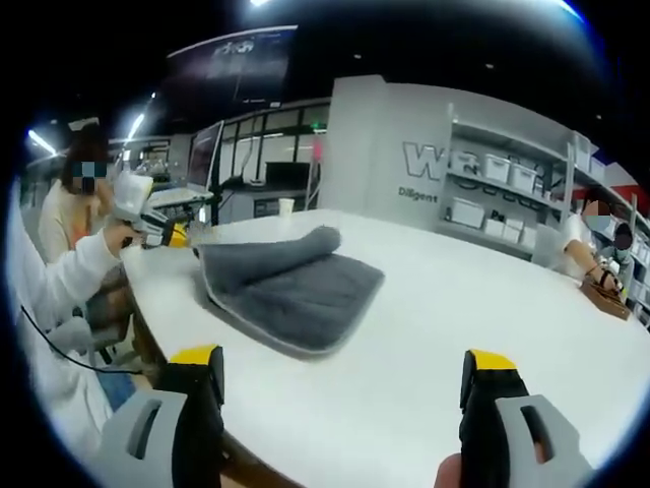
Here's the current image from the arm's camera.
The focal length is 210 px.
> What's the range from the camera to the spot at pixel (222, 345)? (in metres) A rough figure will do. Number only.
0.22
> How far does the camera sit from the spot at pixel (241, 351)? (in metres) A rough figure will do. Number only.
0.22
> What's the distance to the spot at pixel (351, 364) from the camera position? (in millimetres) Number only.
232
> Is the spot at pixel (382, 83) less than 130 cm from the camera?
No.
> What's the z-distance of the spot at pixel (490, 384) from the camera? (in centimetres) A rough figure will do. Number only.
6
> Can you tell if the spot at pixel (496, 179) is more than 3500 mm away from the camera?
No.
